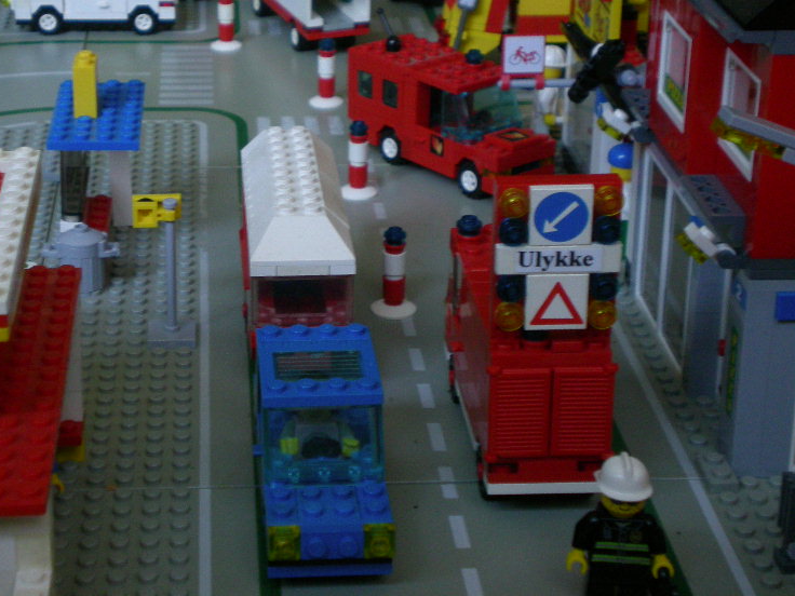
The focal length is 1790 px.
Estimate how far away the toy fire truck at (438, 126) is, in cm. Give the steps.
Edge pixels: (346, 70), (554, 162)
Physical size ≈ 9.3 cm
Apparent size = √((554 - 346)² + (162 - 70)²) = 227 px
Distance = focal length · physical size / apparent size = 1790 · 9.3 / 227 = 73.3 cm
